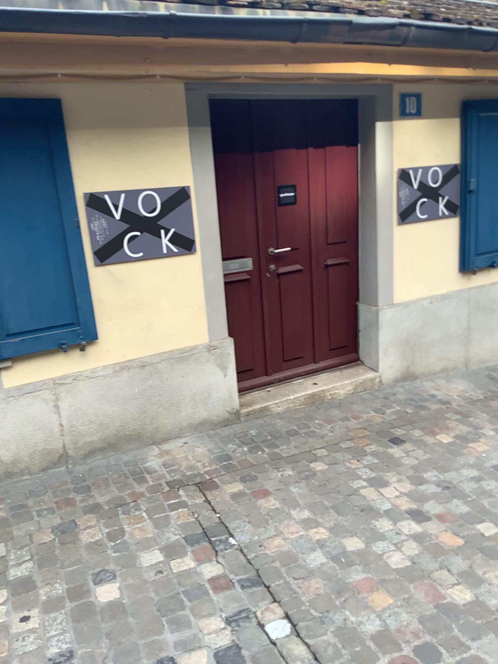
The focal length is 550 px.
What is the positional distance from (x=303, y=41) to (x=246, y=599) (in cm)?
265

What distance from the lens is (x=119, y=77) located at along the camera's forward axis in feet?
8.73

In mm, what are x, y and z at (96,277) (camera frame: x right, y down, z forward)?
(-832, -258, 3006)

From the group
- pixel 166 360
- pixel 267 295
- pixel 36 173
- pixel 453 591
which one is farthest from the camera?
pixel 267 295

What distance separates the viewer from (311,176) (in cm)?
382

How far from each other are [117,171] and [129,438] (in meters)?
1.54

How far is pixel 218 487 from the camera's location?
2.84 m

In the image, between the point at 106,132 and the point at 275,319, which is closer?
the point at 106,132

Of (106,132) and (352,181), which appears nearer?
(106,132)

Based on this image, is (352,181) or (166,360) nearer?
(166,360)

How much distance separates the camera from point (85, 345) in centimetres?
304

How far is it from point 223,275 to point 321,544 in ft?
6.09

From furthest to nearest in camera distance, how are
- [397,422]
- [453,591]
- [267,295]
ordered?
[267,295] > [397,422] > [453,591]

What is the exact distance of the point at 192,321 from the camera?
3355 millimetres

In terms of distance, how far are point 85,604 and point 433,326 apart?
3271 millimetres

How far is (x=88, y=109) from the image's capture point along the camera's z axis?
2.83 m

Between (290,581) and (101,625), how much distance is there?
0.72m

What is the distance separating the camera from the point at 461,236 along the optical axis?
4.29m

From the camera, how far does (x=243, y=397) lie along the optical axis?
3836mm

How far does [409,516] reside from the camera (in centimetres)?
256

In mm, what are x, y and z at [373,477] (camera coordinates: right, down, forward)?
(667, 810, 2912)

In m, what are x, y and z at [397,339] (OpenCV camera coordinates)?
(1.14, 0.12, 4.20)

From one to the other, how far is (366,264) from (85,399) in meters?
2.16
